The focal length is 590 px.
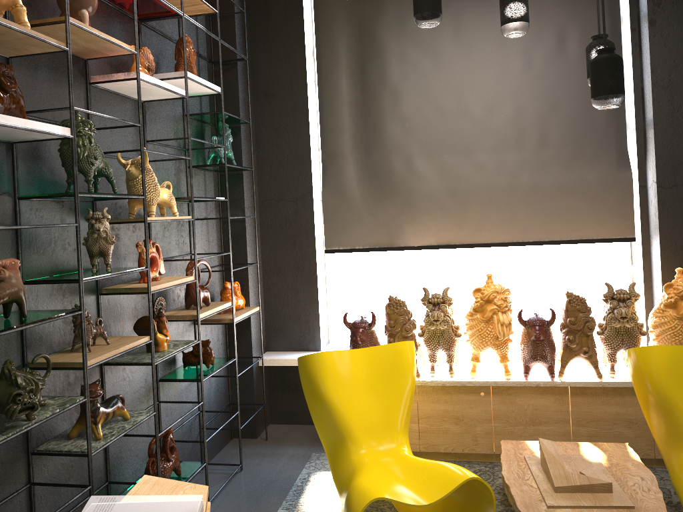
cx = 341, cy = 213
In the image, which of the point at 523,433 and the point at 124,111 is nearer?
the point at 124,111

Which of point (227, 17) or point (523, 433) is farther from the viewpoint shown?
point (227, 17)

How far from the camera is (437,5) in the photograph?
251 cm

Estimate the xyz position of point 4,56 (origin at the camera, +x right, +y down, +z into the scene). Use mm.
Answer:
(-1311, -610, 2293)

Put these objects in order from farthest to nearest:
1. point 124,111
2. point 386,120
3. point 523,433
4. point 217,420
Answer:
point 386,120 → point 217,420 → point 523,433 → point 124,111

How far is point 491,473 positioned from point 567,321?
39.8 inches

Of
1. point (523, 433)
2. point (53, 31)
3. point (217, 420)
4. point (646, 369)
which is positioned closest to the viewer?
point (53, 31)

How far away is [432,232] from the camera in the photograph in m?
4.29

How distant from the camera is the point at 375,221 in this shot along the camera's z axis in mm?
4383

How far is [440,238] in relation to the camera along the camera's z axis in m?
4.29

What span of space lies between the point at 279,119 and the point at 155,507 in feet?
10.0

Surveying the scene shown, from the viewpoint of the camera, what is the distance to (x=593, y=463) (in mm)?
2870

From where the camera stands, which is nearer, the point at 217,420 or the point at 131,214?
the point at 131,214

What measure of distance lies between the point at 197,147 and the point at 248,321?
4.24 feet

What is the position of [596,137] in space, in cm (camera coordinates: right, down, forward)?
(176, -53, 407)

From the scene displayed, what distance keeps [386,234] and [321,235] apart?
0.57 meters

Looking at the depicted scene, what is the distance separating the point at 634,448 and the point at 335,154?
2.72m

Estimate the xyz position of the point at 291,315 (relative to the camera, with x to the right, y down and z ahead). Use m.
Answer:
(-0.39, 0.78, 4.51)

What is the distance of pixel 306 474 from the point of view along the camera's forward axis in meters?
3.62

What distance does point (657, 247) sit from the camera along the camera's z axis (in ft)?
12.6

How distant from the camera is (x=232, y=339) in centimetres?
430

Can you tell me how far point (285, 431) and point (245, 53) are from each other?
112 inches

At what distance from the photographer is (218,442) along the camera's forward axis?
4.05 metres
